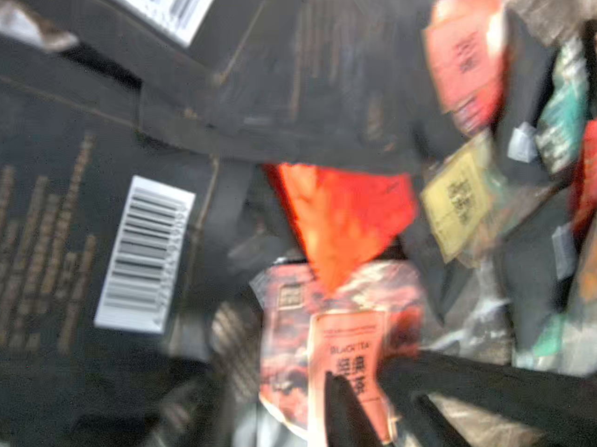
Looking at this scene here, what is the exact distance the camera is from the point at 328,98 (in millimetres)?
100

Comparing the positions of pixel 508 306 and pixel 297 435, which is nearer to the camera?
pixel 297 435

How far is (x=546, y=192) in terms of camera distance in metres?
0.234

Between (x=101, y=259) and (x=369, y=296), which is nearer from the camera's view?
(x=101, y=259)

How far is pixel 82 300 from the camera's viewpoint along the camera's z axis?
3.07 inches

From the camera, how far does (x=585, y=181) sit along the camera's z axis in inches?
9.32

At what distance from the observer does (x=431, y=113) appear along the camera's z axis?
0.150 metres

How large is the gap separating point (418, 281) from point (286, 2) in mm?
127

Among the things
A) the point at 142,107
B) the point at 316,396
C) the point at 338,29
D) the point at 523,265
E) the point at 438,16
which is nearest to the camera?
the point at 142,107

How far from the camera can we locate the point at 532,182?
0.220 meters

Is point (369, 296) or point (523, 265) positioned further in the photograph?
point (523, 265)

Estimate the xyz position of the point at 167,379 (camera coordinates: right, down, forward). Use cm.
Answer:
(-4.0, 4.4, 9.5)

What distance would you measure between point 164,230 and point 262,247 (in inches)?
1.40

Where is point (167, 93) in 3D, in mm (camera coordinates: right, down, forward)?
(-34, -32, 79)

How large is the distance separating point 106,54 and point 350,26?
2.89 inches

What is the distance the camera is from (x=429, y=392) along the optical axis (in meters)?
0.111

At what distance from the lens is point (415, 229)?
156 mm

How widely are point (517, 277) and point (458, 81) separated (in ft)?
0.425

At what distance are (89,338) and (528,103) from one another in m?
0.250

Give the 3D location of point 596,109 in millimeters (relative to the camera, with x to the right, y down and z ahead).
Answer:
(217, -78, 235)

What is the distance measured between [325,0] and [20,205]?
9.9 cm

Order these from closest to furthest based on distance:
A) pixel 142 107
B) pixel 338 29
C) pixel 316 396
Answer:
1. pixel 142 107
2. pixel 338 29
3. pixel 316 396

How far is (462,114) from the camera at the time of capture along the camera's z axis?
0.538 ft
